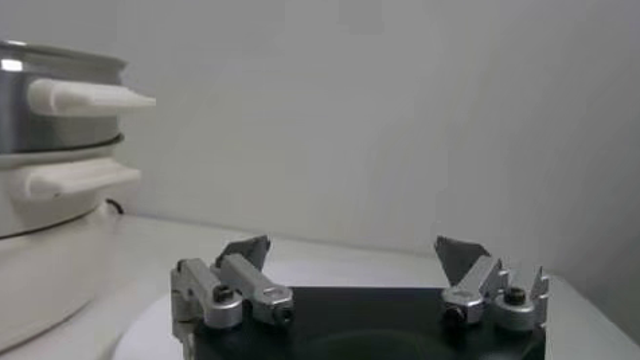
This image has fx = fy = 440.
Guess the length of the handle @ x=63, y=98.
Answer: Approx. 8.5 cm.
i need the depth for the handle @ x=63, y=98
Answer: Approx. 28.9 cm.
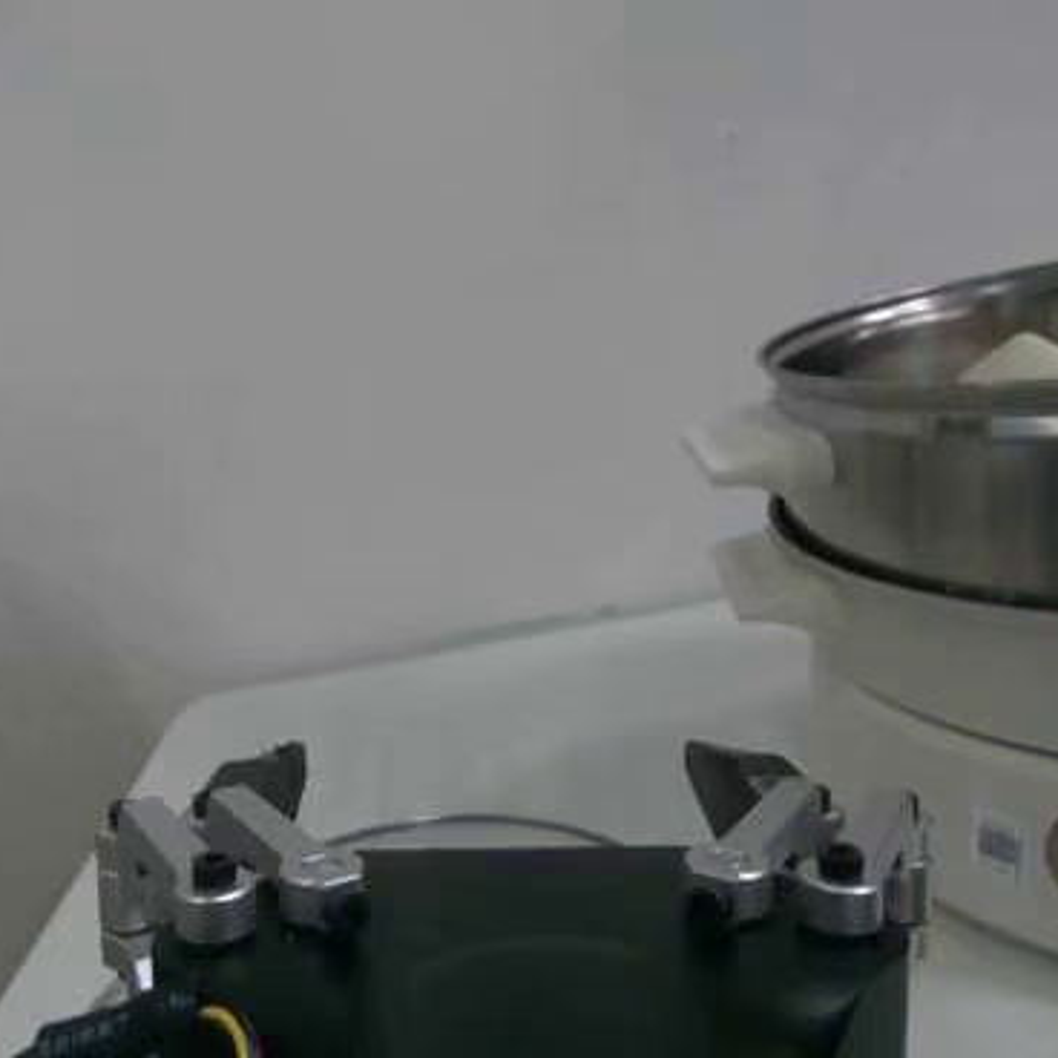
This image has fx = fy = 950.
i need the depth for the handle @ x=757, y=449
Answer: Approx. 36.0 cm.
